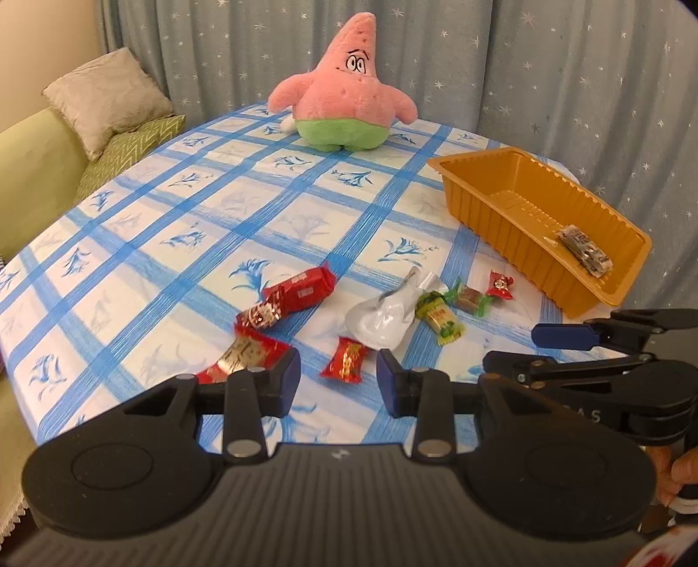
is the point at column 543, row 85 behind the point at column 61, row 221 depth-wise
True or false?
True.
is the point at column 473, row 163 behind the point at column 306, row 368 depth-wise
True or false?
True.
is the point at column 214, row 465 behind the point at column 468, row 441 depth-wise
True or false?
False.
What's the length of the vector from the point at column 299, row 508 to the point at column 306, row 368?
8.1 inches or so.
Give the depth of the point at column 299, row 508 relative to the camera.
Close to 1.7 inches.
how far away is the point at column 214, row 465 from the point at column 468, row 441
8.0 inches
